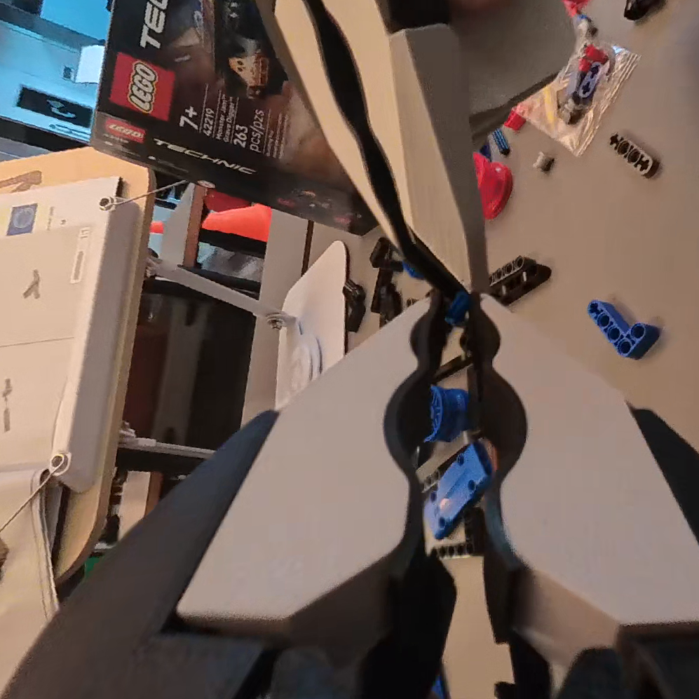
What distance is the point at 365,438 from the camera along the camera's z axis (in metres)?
0.090

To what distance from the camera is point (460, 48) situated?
0.124 meters

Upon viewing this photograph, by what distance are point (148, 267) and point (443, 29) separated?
397 mm

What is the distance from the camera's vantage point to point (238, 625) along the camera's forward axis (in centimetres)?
6.6

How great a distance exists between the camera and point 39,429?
41.1 centimetres

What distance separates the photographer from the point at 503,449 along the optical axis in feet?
0.338

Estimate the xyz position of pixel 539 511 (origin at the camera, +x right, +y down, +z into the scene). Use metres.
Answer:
(0.026, 0.022, 0.073)

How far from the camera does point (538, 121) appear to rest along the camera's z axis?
27.6 cm

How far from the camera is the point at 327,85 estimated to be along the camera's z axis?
16.2 cm

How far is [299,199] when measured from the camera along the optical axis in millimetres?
421

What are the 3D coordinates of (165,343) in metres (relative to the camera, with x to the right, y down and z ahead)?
(-0.424, -0.011, 1.510)

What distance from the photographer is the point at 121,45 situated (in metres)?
0.348

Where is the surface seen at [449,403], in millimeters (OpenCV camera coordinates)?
(54, 28, 286)
